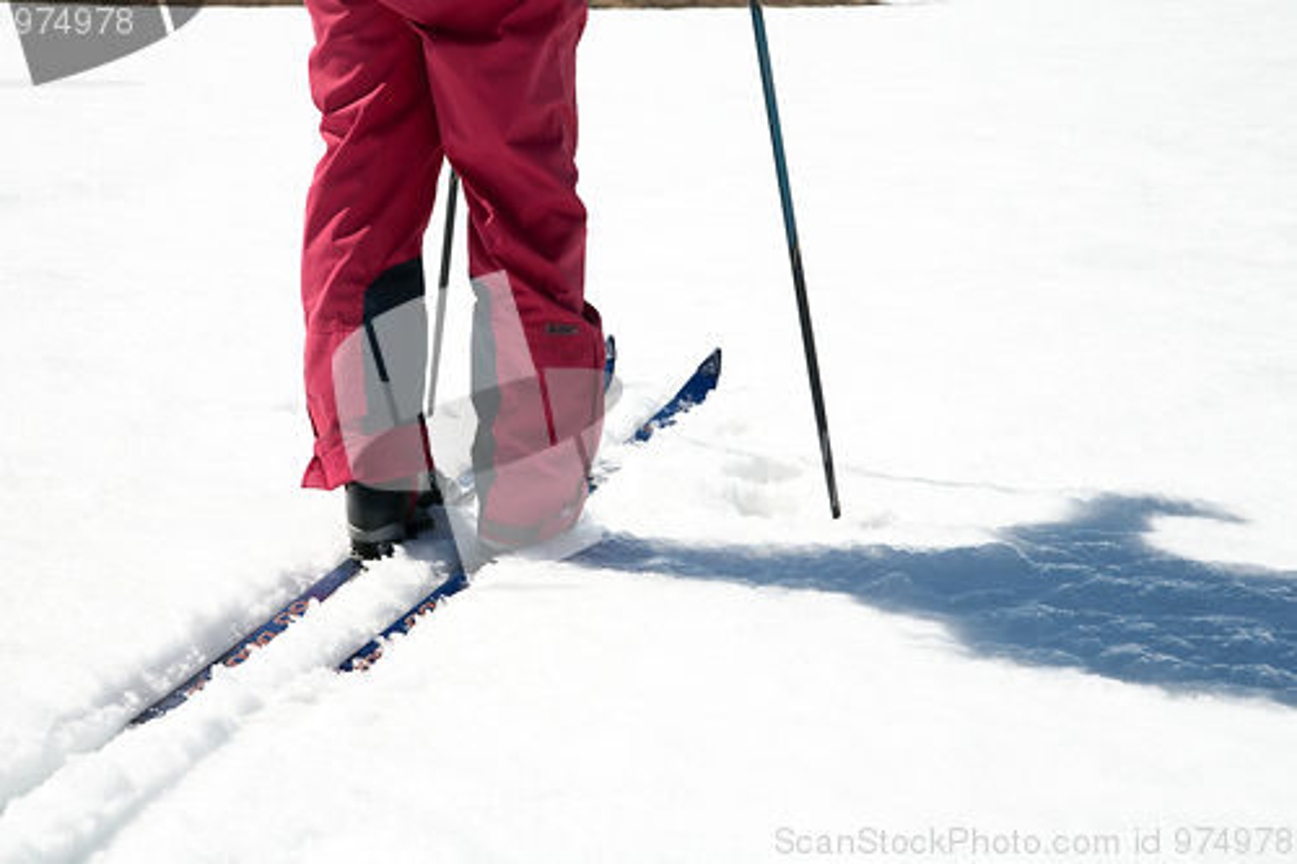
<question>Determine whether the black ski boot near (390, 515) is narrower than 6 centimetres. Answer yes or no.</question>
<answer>No.</answer>
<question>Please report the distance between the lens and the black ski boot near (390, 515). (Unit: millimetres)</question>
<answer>2108 millimetres.</answer>
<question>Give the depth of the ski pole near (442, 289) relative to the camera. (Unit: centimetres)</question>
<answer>245.6 centimetres.</answer>
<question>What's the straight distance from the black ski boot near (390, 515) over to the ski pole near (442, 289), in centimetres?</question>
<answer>48.9 centimetres.</answer>
